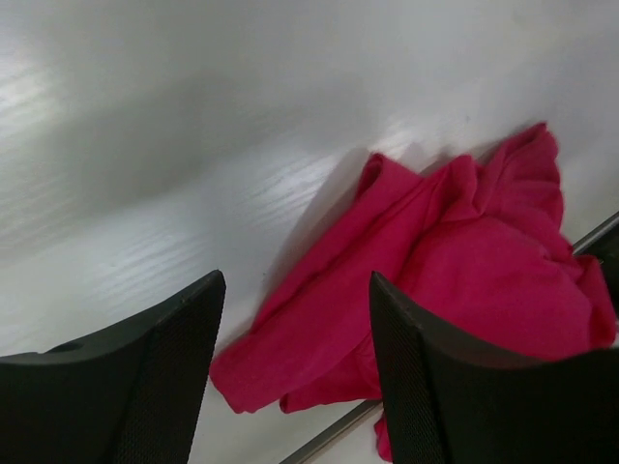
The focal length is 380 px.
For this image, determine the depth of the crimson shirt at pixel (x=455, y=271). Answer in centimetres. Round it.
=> The depth is 26 centimetres.
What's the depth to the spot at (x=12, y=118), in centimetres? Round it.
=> Roughly 14 centimetres from the viewpoint.
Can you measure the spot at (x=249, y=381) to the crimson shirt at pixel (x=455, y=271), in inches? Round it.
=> It comes to 6 inches.
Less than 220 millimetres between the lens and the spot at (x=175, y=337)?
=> Yep.
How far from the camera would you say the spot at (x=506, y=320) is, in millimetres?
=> Somewhere near 272 millimetres.
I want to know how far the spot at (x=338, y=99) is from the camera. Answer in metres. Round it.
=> The spot at (x=338, y=99) sits about 0.20 metres away.
